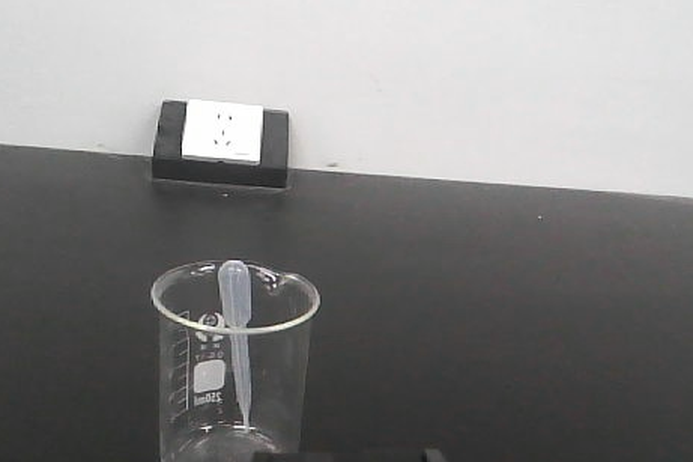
Query: Find the distance between the white wall socket and the camera. Answer in m.
Result: 0.835 meters, roughly.
Query: How about the white wall socket, does it exceed 0.14 meters across? Answer yes or no.
Result: no
